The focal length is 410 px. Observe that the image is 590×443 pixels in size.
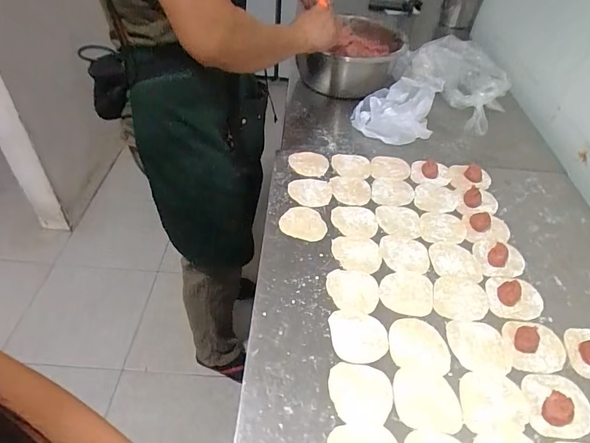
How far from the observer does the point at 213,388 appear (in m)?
1.26

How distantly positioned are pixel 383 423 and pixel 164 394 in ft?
3.27

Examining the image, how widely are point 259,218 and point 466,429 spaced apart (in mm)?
687

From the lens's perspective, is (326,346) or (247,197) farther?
(247,197)

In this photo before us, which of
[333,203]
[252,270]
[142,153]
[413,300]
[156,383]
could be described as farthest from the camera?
[252,270]

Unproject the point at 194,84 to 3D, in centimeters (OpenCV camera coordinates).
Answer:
(-17.9, -24.3, 73.5)

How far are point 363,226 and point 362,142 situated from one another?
0.24 metres

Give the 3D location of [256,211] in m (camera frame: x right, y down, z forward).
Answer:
(-0.096, -0.025, 1.028)

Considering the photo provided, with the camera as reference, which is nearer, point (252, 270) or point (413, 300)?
point (413, 300)

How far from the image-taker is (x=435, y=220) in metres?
0.70

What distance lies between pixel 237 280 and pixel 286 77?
54.0 cm

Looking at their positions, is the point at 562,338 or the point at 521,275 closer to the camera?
the point at 562,338

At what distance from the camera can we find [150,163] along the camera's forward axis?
877mm

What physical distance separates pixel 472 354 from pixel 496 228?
25.2 cm

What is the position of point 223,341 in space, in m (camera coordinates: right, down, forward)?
(-0.219, 0.367, 1.256)

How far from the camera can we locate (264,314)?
0.55 meters

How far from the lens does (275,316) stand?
0.55 m

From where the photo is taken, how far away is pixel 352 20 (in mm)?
999

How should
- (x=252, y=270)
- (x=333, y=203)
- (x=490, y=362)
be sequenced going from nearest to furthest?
(x=490, y=362), (x=333, y=203), (x=252, y=270)

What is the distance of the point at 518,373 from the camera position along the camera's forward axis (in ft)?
1.69

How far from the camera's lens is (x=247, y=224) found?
0.99 meters

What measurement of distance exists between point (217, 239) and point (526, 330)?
0.68 meters

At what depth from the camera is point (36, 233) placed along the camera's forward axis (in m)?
1.93
